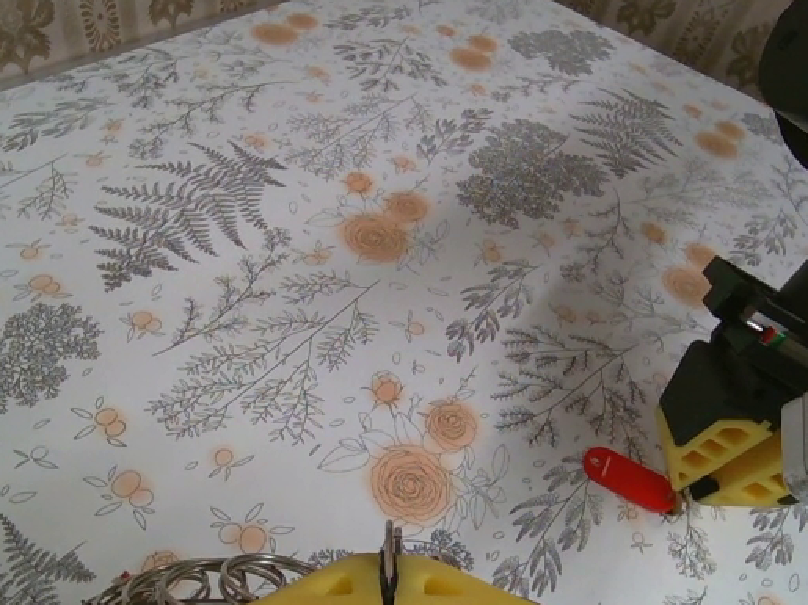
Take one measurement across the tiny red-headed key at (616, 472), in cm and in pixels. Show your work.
Physical size ≈ 5.1 cm
Edges: (583, 456), (677, 503)
Size in pixels = √((677 − 583)² + (503 − 456)²) = 105 px
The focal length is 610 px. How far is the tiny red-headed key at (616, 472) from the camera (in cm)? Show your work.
Depth = focal length × physical size ÷ size in pixels = 610 × 5.1 ÷ 105 = 29.6 cm
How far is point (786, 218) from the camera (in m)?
0.49
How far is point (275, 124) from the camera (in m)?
0.45
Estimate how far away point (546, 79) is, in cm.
57.3
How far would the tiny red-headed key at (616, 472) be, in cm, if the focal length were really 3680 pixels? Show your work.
Depth = focal length × physical size ÷ size in pixels = 3680 × 5.1 ÷ 105 = 178.7 cm
